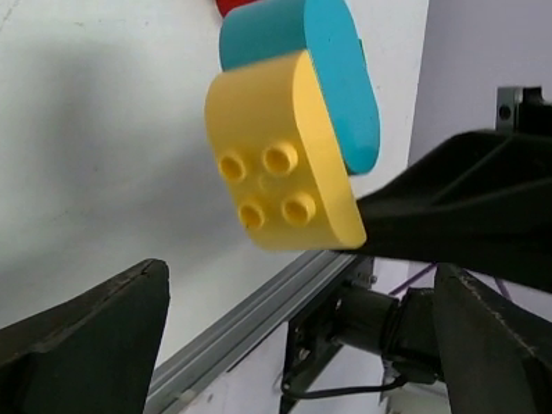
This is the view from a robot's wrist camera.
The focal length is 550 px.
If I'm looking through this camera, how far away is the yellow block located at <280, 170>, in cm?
Depth: 15.2 cm.
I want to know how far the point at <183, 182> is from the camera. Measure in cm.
About 31.5 cm from the camera.
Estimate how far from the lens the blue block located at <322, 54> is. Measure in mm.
Roughly 161 mm from the viewpoint.
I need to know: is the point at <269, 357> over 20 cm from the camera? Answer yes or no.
Yes
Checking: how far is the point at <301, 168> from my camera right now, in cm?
Roughly 15.2 cm from the viewpoint.
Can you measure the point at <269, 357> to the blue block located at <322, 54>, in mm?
roughly 349 mm
